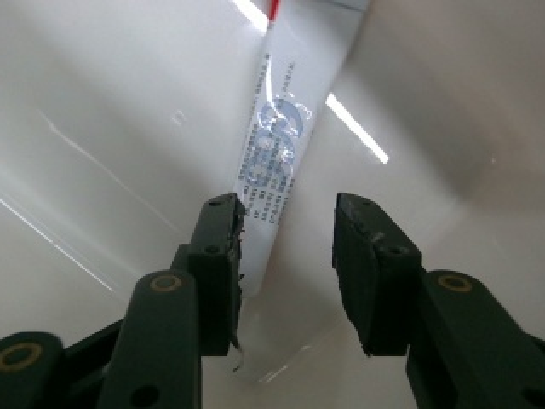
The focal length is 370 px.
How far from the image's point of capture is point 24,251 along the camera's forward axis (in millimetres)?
150

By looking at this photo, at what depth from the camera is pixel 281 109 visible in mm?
135

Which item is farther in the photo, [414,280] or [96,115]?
[96,115]

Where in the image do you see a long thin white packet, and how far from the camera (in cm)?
(273,154), 13.8 cm

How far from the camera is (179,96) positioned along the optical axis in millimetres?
138

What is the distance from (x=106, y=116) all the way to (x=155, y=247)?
0.055 m

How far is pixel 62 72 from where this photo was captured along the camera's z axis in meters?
0.135

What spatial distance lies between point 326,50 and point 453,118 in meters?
0.055

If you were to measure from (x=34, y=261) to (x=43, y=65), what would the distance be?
79 mm

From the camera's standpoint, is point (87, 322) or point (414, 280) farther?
point (87, 322)

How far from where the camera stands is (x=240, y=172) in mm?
140

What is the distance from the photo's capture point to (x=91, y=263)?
0.152 metres

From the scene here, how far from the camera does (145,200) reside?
0.483 ft

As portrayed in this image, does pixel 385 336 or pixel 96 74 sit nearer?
pixel 385 336

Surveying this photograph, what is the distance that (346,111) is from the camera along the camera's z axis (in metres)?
0.141

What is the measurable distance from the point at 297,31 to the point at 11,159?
12.0 cm

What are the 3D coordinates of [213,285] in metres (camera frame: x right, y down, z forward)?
(-0.012, 0.017, 0.075)

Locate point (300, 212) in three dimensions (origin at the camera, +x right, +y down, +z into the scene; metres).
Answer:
(0.011, 0.003, 0.150)
